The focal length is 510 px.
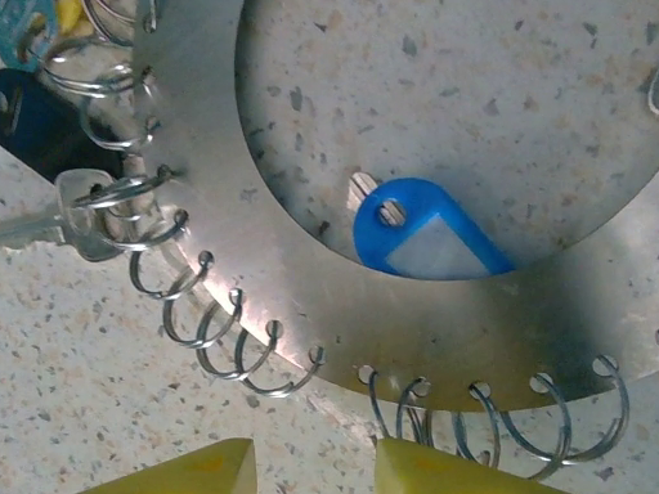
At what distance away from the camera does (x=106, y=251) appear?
130 millimetres

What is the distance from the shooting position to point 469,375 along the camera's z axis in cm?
10.2

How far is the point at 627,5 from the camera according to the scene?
97mm

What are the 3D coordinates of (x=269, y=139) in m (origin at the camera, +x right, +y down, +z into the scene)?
(-0.014, -0.025, 0.117)

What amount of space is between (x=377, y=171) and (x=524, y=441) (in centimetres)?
6.6

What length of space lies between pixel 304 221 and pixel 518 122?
1.94 inches

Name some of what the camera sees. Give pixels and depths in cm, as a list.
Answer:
- blue-tagged key [421, 232]: 10.3 cm

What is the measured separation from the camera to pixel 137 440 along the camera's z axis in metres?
0.137

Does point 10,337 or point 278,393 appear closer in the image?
point 278,393

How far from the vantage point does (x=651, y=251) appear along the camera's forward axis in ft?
0.305

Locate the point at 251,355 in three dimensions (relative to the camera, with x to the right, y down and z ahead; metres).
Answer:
(-0.020, 0.027, 0.125)

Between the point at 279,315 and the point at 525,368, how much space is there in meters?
0.053

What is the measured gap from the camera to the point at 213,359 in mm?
128

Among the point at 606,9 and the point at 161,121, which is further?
the point at 161,121

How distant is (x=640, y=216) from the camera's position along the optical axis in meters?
0.093

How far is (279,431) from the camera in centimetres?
12.5

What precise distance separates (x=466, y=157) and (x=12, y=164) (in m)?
0.122

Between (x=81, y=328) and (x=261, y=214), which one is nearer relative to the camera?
(x=261, y=214)
